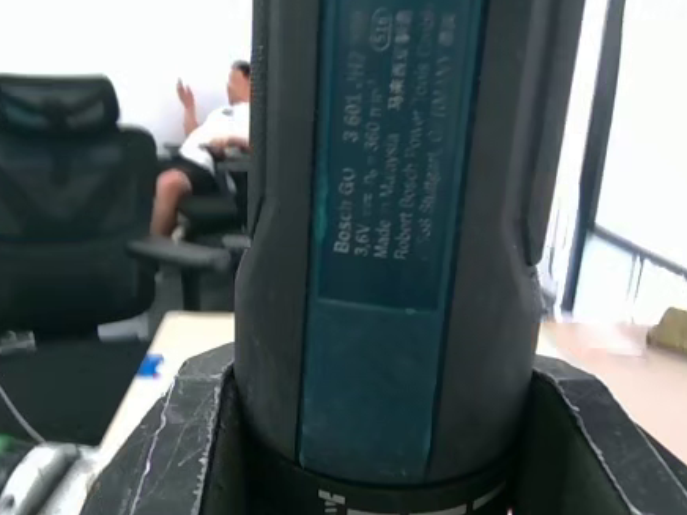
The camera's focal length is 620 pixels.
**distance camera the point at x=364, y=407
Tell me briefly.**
Relative to the camera, the point at x=364, y=407 sits at a depth of 6.6 centimeters.

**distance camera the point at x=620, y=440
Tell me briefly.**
Relative to the camera, the point at x=620, y=440 sits at a depth of 6.4 centimeters.

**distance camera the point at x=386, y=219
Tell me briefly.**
Relative to the camera, the point at x=386, y=219 sits at a depth of 6.2 centimeters.

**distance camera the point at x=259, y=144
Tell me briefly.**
Relative to the camera, the point at x=259, y=144 sits at a depth of 6.6 centimeters.

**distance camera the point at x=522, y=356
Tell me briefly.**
Relative to the camera, the point at x=522, y=356 sits at a depth of 7.0 centimeters.

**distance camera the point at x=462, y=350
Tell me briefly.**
Relative to the camera, the point at x=462, y=350 sits at a depth of 6.5 centimeters.

